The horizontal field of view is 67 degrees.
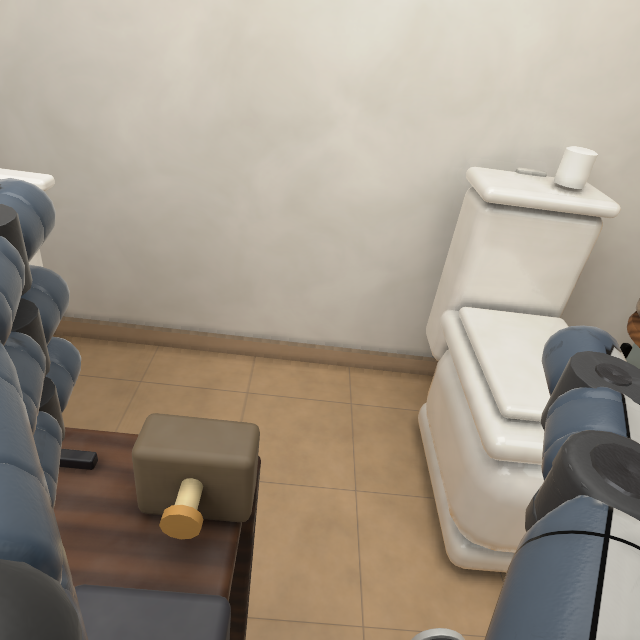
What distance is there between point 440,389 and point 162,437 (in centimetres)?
122.9

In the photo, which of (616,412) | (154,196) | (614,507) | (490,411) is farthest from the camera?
(154,196)

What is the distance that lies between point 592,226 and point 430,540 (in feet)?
3.542

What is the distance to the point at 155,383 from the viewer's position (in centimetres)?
191.5

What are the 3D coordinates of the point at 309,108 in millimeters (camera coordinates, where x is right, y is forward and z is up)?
(-35, 1610, 704)

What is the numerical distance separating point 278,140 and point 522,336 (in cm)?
103.1

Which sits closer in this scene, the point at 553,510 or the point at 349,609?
the point at 553,510

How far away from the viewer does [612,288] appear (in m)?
1.958

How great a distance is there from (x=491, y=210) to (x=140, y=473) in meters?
1.293

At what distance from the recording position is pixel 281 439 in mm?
1752

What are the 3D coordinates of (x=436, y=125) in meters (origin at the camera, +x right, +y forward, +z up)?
(0.393, 1.632, 0.656)

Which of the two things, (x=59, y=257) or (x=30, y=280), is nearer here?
(x=30, y=280)

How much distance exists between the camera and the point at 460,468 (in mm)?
1324

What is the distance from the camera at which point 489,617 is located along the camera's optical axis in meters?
1.313

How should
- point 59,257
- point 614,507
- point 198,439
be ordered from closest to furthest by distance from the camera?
point 614,507, point 198,439, point 59,257

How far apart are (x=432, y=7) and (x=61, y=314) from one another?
167.3 centimetres

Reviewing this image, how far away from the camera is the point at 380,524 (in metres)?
1.511

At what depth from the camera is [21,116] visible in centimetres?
163.9

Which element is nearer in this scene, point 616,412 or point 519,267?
point 616,412

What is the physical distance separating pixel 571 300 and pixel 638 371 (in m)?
2.107

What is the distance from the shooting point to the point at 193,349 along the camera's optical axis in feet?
6.961

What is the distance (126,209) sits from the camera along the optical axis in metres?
1.811

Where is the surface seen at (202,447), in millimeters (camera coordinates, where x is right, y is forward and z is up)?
(-115, 473, -125)
